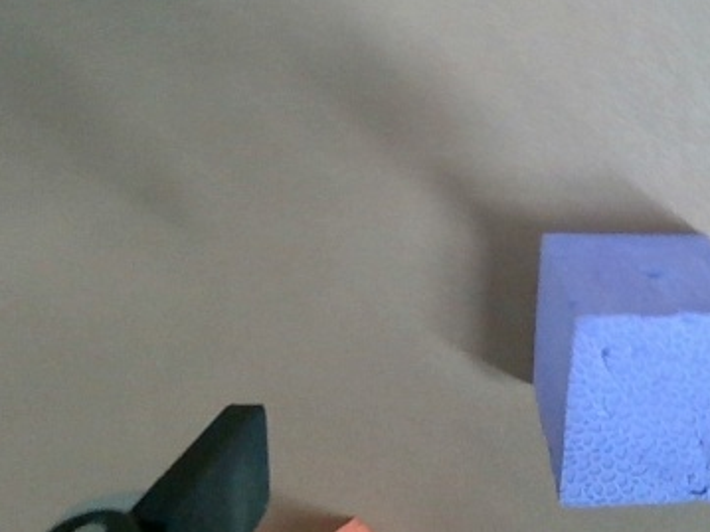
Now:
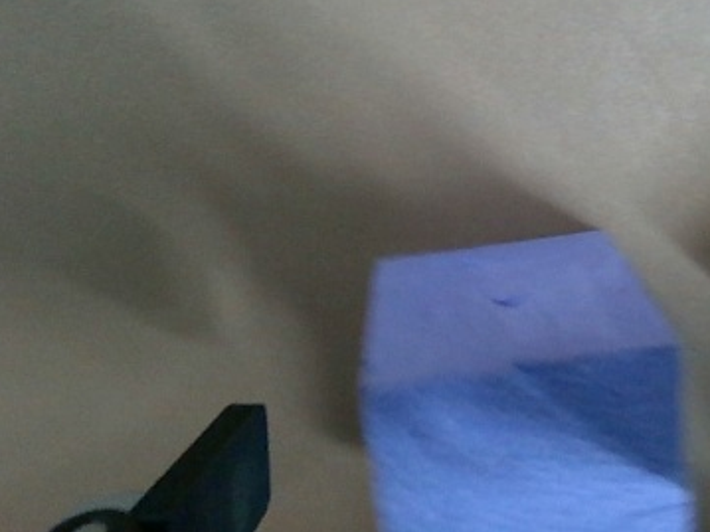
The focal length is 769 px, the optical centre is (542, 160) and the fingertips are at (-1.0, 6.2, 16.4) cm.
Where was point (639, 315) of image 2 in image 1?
out of view
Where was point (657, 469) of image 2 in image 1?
out of view
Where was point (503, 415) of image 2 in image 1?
[663, 348]
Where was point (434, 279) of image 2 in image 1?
[592, 253]
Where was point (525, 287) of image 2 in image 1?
[664, 266]
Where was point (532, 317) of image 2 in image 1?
[677, 287]
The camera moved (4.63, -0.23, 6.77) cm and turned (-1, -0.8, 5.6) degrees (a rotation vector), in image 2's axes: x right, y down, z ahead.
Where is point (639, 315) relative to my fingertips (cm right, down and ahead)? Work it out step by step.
Match in image 1: out of view, so can't triangulate
Depth ~ 14.9 cm
Right of the camera = (x - centre x) * depth / focal length = (639 - 542) * 14.9 / 769 = 1.9 cm
Down from the camera = (y - centre y) * depth / focal length = (315 - 160) * 14.9 / 769 = 3.0 cm
Offset = (right, down, depth) - fingertips = (1.9, 3.0, 14.9) - (-1.0, 6.2, 16.4) = (2.9, -3.2, -1.5) cm
Would closing now pinch that exact spot? no
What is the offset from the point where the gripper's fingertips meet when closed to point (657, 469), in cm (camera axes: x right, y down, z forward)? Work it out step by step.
Match in image 1: out of view, so can't triangulate
Depth ~ 14.6 cm
Right of the camera = (x - centre x) * depth / focal length = (657 - 542) * 14.6 / 769 = 2.2 cm
Down from the camera = (y - centre y) * depth / focal length = (469 - 160) * 14.6 / 769 = 5.9 cm
Offset = (right, down, depth) - fingertips = (2.2, 5.9, 14.6) - (-1.0, 6.2, 16.4) = (3.2, -0.3, -1.8) cm
Would closing now pinch that exact spot? maybe
